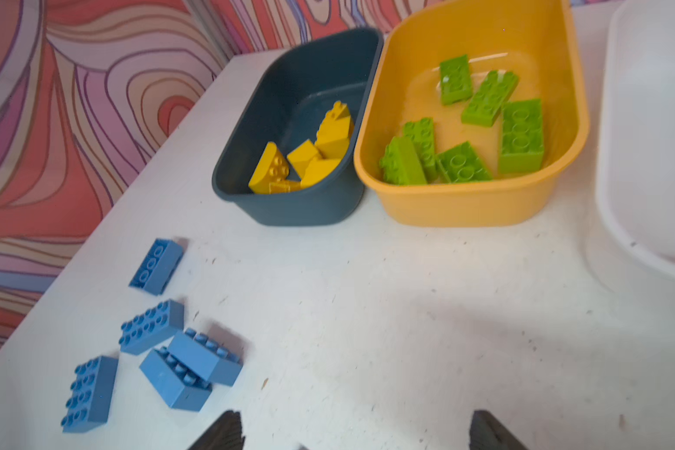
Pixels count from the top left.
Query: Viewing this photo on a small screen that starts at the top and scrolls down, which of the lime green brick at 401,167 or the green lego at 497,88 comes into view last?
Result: the lime green brick
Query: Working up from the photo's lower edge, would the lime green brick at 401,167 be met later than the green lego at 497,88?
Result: no
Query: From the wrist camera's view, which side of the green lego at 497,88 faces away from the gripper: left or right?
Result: right
